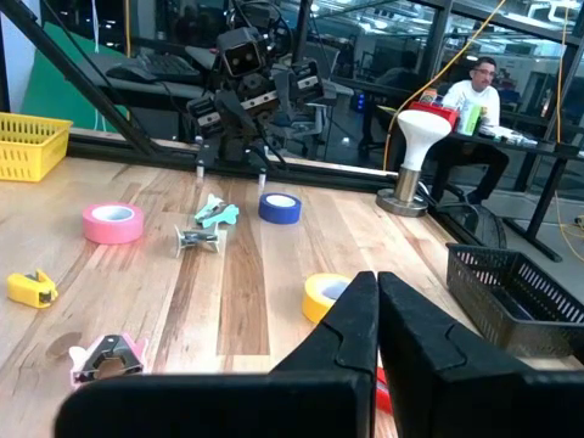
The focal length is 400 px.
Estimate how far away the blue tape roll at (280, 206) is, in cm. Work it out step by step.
True size ≈ 6.0 cm
Opposite edges: (259, 209), (301, 209)
Size in the image = 301 − 259 = 42 px
Distance from the camera = focal length × true size ÷ size in the image = 400 × 6.0 ÷ 42 = 57.1 cm
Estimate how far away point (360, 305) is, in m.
0.082
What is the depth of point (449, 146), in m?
2.936
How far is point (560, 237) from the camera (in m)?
3.468
